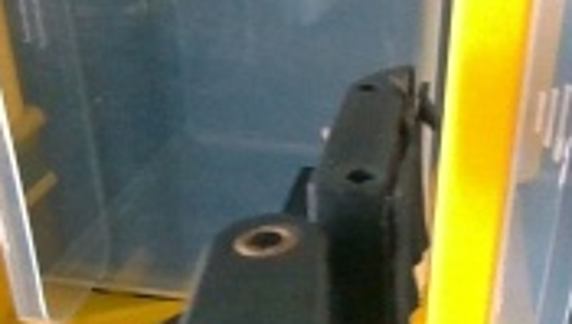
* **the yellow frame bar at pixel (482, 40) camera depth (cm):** 10.6
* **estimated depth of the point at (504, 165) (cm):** 11.5
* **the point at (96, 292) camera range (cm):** 15.7
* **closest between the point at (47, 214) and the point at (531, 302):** point at (531, 302)
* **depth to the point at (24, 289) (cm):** 15.1
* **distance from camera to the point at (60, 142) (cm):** 14.5
